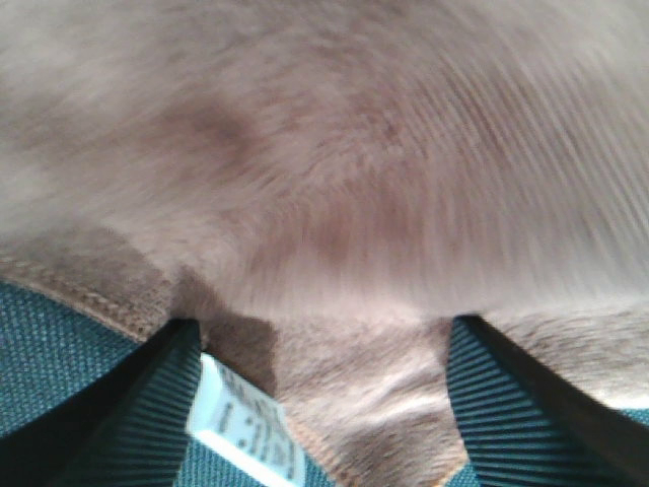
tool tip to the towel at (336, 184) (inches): 1.7
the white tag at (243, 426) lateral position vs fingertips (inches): left: 0.7
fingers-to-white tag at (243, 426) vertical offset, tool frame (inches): down: 0.4
